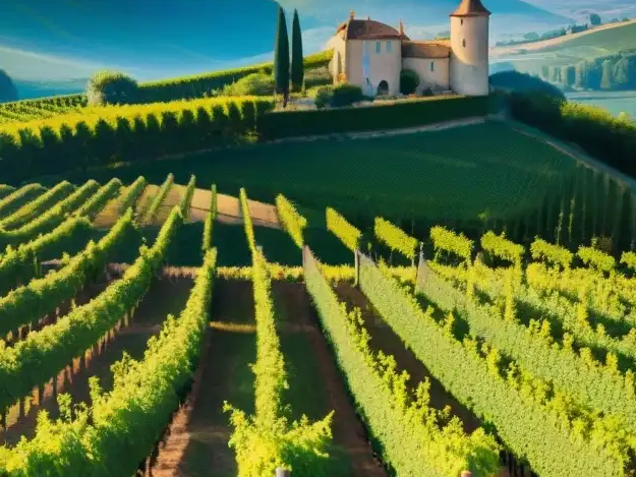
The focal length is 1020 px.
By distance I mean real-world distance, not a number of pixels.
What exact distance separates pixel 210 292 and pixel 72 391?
8978 mm

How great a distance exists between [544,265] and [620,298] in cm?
1879

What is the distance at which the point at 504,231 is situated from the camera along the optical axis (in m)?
60.9

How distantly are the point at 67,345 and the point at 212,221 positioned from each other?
28.8m

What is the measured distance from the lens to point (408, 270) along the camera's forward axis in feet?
157

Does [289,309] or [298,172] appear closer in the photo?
[289,309]

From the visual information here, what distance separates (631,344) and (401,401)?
10658 millimetres

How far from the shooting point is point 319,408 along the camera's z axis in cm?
2535

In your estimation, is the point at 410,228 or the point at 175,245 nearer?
the point at 175,245

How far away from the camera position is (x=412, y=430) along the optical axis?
54.6ft

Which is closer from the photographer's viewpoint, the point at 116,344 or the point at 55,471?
the point at 55,471

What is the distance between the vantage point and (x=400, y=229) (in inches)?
2314

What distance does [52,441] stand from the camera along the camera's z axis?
47.7 feet

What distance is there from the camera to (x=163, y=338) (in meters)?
26.4

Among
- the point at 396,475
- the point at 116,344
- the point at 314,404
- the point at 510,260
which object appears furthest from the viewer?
the point at 510,260

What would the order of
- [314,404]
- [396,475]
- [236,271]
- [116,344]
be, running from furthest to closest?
1. [236,271]
2. [116,344]
3. [314,404]
4. [396,475]

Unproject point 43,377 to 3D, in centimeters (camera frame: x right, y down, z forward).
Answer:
(-658, 334, 2414)

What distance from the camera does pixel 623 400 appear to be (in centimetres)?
2213

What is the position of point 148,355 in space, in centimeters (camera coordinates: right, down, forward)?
(-397, 273, 2364)

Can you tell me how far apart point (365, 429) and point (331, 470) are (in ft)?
6.13

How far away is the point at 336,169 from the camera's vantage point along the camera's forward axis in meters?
68.3

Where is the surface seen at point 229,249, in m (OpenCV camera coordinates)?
(-4.53, 0.57, 51.93)

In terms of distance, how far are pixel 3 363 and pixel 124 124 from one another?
48.1 m
